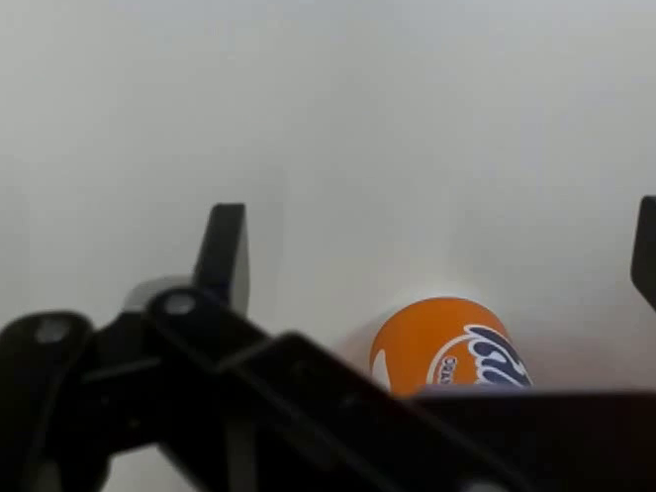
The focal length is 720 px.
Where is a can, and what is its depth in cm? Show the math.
Pixel: (443, 344)
Endpoints: (369, 350), (510, 339)
Span in the image = √((510 − 369)² + (350 − 339)²) = 141 px
Actual span ≈ 5.4 cm
Depth = focal length × actual span / span in the image = 720 × 5.4 / 141 = 27.6 cm
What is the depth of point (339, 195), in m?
0.28
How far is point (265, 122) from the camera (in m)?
0.27
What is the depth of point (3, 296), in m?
0.28
